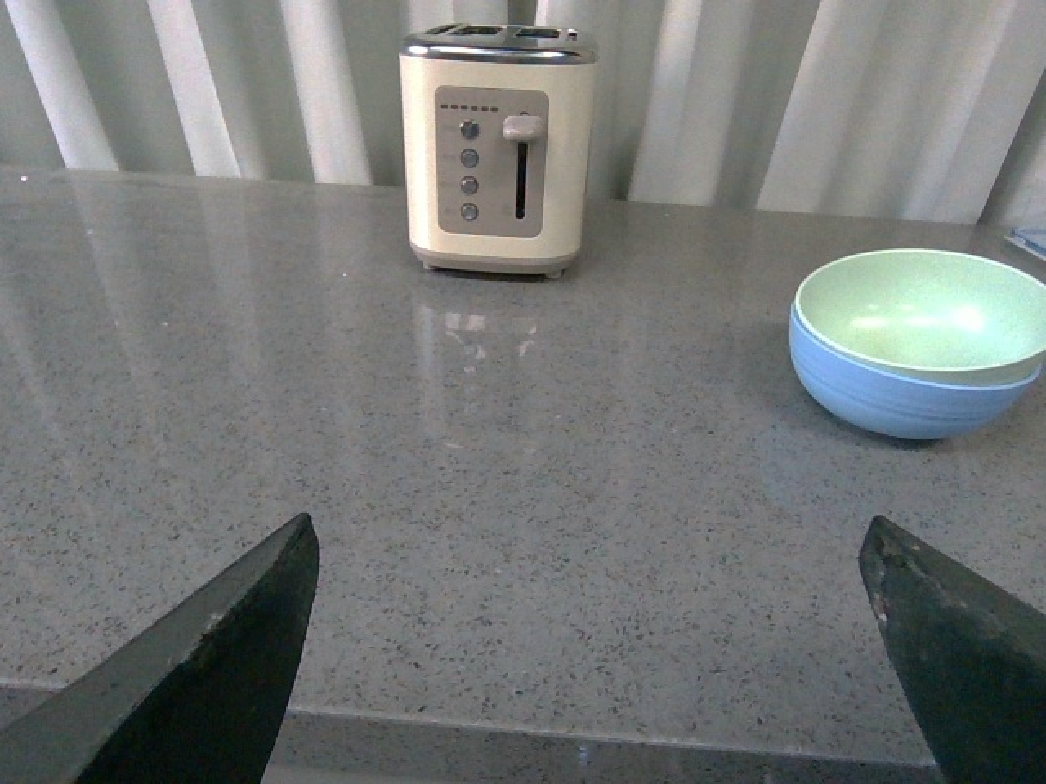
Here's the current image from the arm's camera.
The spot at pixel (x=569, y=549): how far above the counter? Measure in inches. 0.0 in
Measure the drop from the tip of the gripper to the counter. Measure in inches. 5.8 in
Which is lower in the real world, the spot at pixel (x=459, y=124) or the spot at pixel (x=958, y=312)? The spot at pixel (x=958, y=312)
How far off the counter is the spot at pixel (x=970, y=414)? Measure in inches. 1.4 in
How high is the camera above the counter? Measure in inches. 8.6 in
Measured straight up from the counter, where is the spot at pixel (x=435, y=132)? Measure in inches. 4.9 in
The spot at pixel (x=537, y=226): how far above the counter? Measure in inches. 2.2 in
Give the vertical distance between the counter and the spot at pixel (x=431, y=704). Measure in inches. 0.0 in
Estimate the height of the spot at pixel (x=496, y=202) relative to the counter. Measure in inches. 2.9 in
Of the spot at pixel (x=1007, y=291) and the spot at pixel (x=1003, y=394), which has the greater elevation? The spot at pixel (x=1007, y=291)
